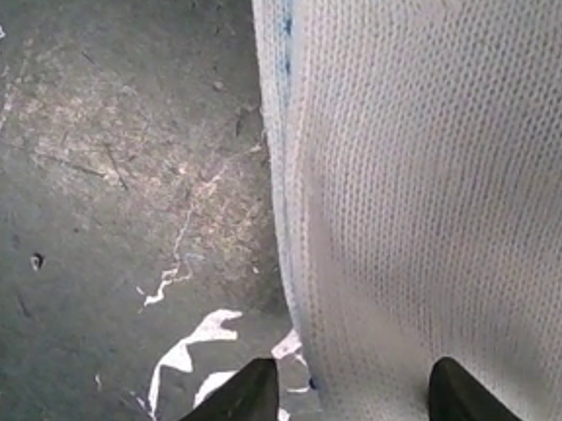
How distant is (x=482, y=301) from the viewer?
0.14m

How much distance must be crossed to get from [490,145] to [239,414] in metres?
0.06

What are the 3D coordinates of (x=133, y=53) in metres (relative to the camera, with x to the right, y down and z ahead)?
(-0.027, -0.029, 0.152)

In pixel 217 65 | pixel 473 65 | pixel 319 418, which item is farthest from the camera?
pixel 319 418

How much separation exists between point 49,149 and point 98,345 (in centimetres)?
4.5

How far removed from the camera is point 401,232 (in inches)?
5.41

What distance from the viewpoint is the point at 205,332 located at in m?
0.17

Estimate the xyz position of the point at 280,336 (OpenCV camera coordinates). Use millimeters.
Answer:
(0, 28, 167)

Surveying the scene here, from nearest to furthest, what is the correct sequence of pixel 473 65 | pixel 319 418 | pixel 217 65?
pixel 473 65 < pixel 217 65 < pixel 319 418

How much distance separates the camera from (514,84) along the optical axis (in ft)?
0.41

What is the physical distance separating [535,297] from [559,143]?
29 mm

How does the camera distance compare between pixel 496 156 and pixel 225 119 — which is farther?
pixel 225 119

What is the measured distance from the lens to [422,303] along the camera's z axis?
0.14 m

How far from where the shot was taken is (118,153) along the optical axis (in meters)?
0.16

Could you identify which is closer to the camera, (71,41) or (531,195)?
(531,195)

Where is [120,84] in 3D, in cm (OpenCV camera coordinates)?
(-3.1, -2.4, 15.4)

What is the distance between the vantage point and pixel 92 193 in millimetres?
163

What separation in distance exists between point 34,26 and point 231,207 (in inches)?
1.97

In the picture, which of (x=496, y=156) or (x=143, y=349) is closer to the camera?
(x=496, y=156)

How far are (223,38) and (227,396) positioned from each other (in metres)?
0.07

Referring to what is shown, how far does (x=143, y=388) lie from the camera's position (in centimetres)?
17.7

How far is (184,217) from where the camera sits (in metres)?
0.16

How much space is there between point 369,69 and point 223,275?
0.188ft
